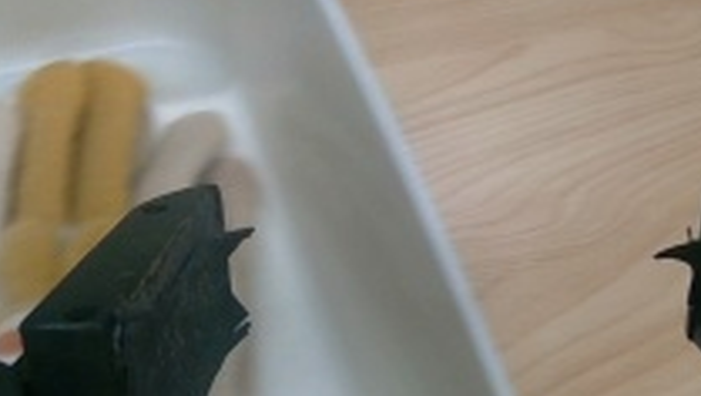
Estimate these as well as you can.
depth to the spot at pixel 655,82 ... 321 mm
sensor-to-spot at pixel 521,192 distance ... 287 mm
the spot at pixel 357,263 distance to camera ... 264 mm
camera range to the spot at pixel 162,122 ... 277 mm
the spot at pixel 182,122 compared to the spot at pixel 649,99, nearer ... The spot at pixel 182,122
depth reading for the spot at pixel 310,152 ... 279 mm
